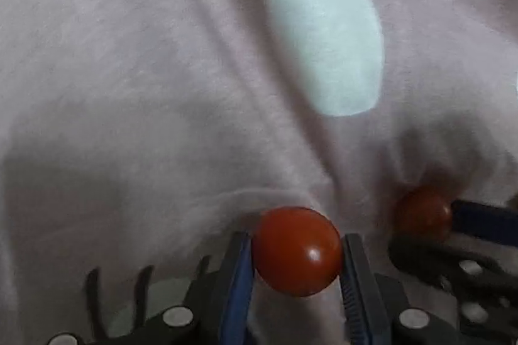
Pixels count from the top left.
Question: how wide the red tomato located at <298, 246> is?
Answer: about 0.026 m

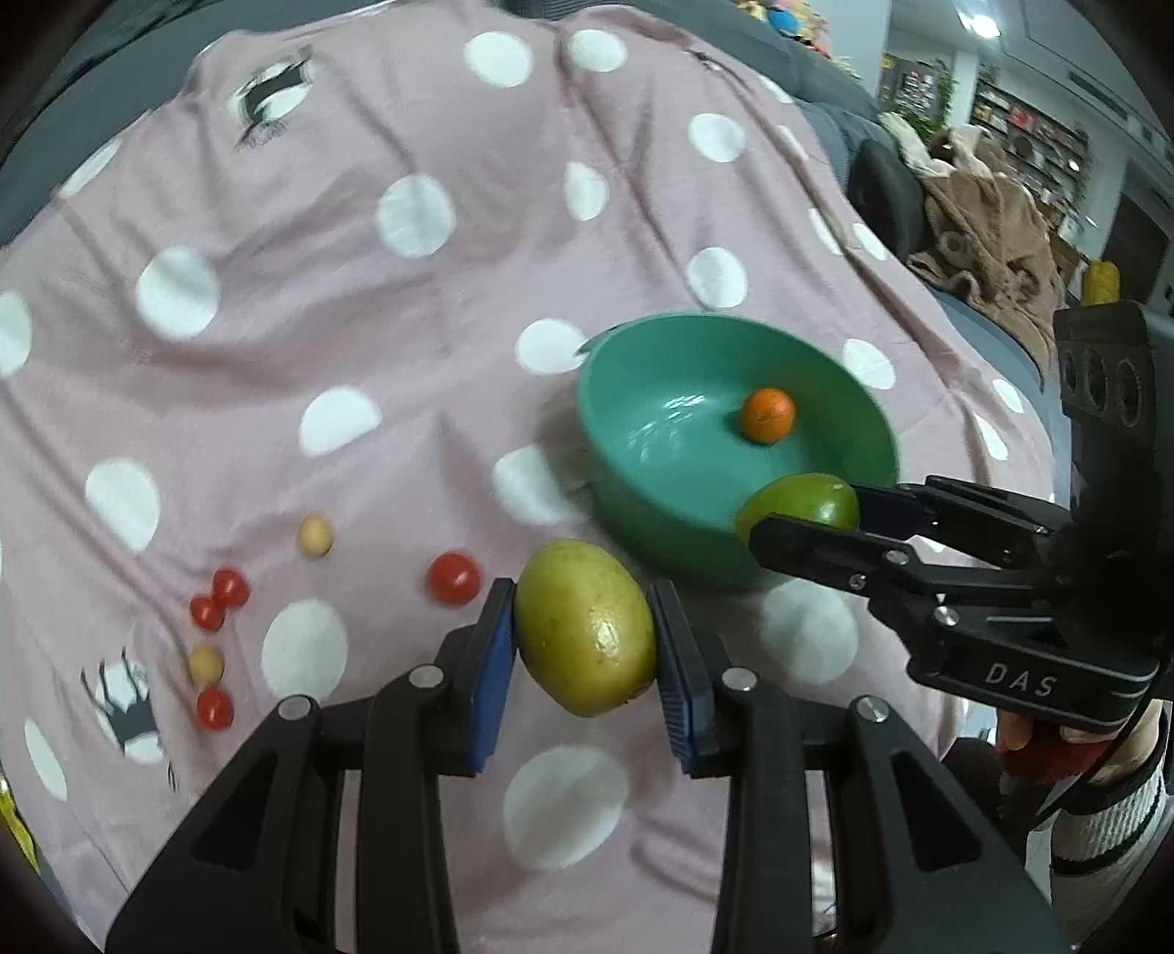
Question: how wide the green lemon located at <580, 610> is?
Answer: about 0.032 m

